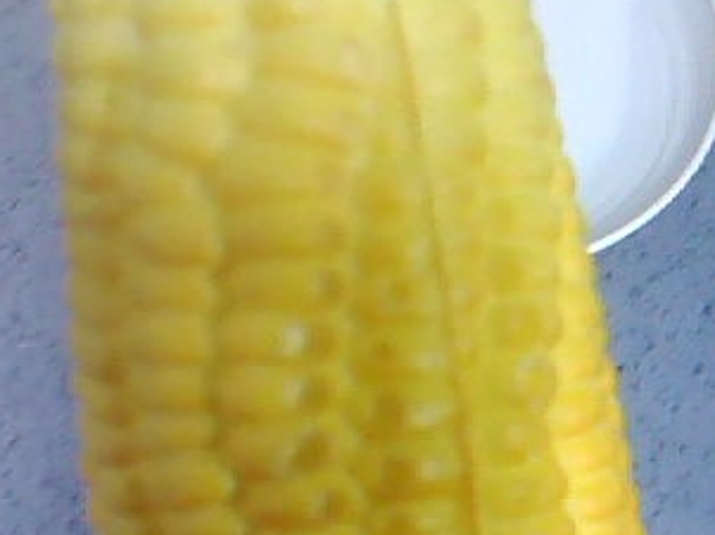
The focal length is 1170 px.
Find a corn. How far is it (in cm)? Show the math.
Position in the image: (357, 462)
Opposite edges: (92, 505), (620, 421)
Size in the image = sqrt((620 - 92)**2 + (505 - 421)**2) = 535 px
Actual size ~ 4.4 cm
Distance = focal length * actual size / size in the image = 1170 * 4.4 / 535 = 9.6 cm
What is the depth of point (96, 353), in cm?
9.2
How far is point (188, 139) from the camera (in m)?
0.09
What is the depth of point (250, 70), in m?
0.09
